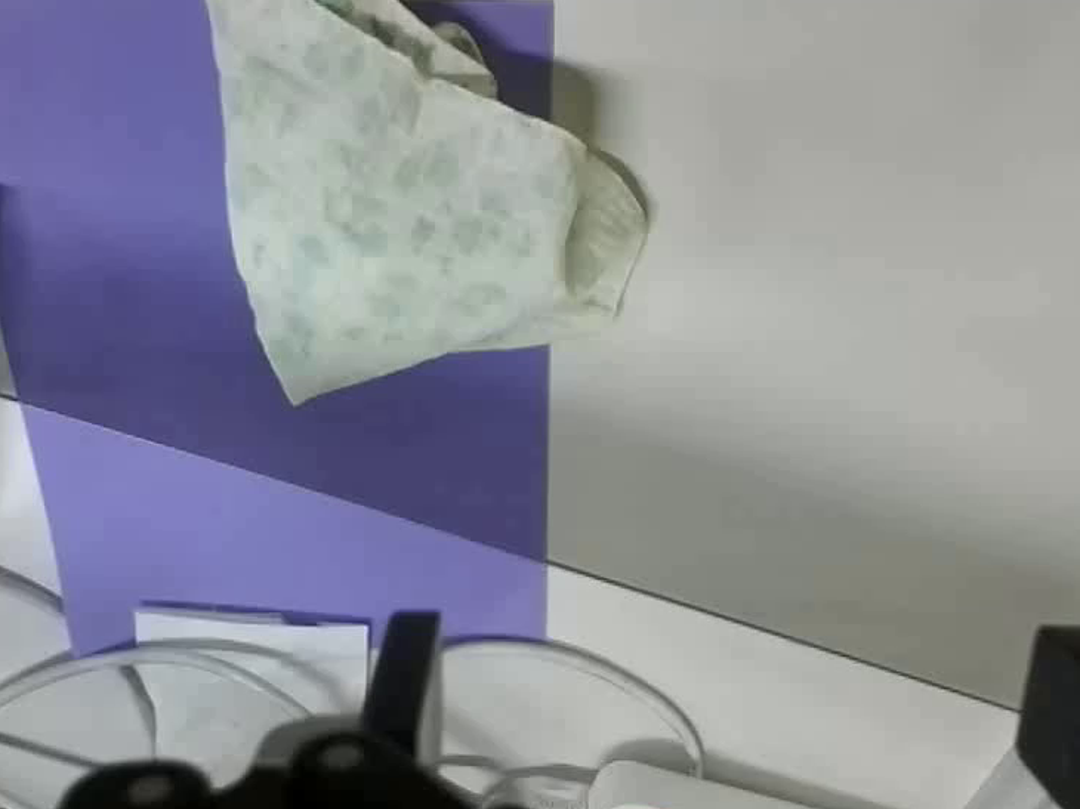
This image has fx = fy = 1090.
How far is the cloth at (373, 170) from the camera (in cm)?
45.2
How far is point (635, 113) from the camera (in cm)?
46.8
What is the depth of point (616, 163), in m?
0.48
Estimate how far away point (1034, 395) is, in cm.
53.6
